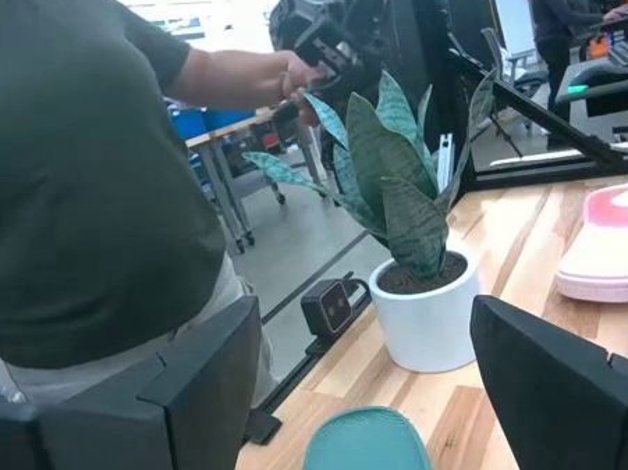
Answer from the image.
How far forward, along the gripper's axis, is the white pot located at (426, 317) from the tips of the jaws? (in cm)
21.8 cm
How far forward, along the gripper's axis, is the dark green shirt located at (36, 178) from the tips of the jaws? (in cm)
30.9 cm
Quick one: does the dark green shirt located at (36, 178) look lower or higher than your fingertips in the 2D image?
Higher
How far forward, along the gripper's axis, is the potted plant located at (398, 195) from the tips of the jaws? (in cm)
21.5 cm
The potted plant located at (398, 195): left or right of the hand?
Right
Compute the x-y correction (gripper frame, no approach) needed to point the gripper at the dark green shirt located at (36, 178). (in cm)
27.7 cm left, 4.1 cm down
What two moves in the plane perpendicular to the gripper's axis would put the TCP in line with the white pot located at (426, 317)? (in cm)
7.0 cm right, 13.3 cm down
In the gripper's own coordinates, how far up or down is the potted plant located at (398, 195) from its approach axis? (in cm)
3.1 cm down
